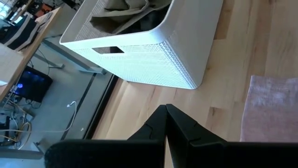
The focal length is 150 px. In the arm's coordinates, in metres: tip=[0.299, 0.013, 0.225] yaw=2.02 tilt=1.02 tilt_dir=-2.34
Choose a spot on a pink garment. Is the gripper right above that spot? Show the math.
Pink garment: at (274, 107)
Where the gripper would land: (218, 155)
Gap right in the picture ≈ 0.114 m
Gap up in the picture ≈ 0.068 m
Picture right, in the arm's axes = (cos(yaw), sin(yaw)) = (cos(2.02), sin(2.02)) = (-0.434, 0.901)
Picture up, in the arm's axes = (-sin(yaw), cos(yaw)) = (-0.901, -0.434)
Move = gap right × picture right + gap up × picture up = 0.114 × (-0.434, 0.901) + 0.068 × (-0.901, -0.434) = (-0.111, 0.073) m
Target = tip + move = (0.299, 0.013) + (-0.111, 0.073) = (0.188, 0.086) m
Distance to move = √((-0.111)² + 0.073²) = 0.133 m
Lined up (within 0.02 m)? 0.133 ≥ 0.02, so no
